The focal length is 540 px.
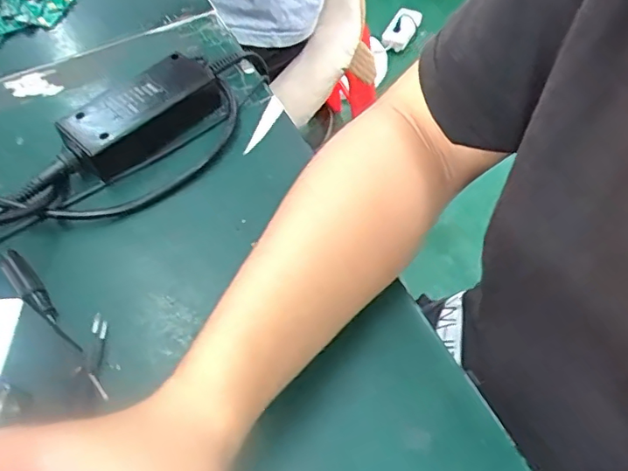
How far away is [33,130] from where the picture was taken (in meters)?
0.434

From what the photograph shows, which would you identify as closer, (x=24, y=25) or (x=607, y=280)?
(x=607, y=280)

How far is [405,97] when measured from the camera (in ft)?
1.137

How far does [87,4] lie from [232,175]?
286mm

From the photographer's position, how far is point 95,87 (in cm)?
46.6

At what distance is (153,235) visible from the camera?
373 mm

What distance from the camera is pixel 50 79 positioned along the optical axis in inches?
18.62

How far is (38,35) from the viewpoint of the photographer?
514 mm

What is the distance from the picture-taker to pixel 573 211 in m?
0.264

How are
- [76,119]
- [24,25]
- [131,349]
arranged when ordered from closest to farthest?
[131,349] < [76,119] < [24,25]

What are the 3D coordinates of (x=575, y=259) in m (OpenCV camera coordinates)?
(0.134, 0.013, 0.274)

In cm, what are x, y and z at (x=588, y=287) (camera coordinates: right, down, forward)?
(14.0, 2.6, 27.4)

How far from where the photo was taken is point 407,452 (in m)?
0.291

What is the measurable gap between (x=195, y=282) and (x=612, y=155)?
0.251 metres

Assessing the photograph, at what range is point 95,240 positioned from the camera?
1.228 feet

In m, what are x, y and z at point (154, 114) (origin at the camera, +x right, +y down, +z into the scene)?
(-0.119, -0.090, 0.400)

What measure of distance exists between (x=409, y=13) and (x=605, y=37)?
1531mm

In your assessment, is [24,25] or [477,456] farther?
[24,25]

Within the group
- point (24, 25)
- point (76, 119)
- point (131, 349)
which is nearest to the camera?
point (131, 349)

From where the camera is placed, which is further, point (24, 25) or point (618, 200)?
point (24, 25)

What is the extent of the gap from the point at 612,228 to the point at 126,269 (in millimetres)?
291

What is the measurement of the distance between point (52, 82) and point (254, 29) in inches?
15.60

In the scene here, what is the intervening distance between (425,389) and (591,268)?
0.110 metres
